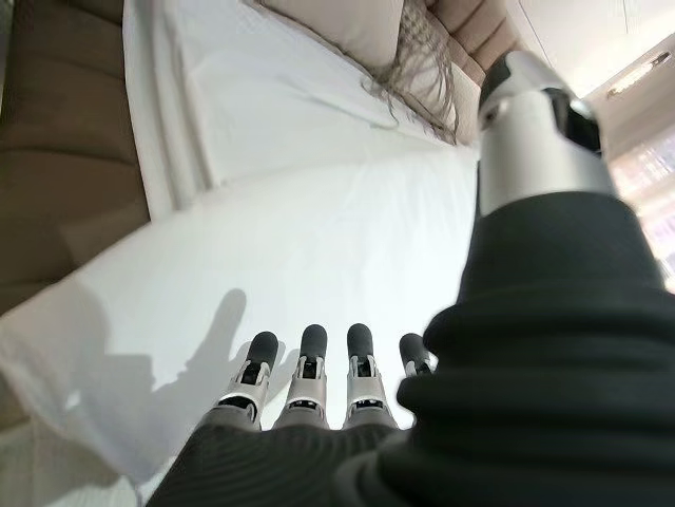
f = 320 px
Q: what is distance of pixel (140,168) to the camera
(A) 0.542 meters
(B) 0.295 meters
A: (A)
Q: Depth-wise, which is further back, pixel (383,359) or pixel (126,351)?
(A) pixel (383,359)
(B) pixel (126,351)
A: (A)
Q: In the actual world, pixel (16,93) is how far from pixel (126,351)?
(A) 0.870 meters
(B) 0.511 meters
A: (B)
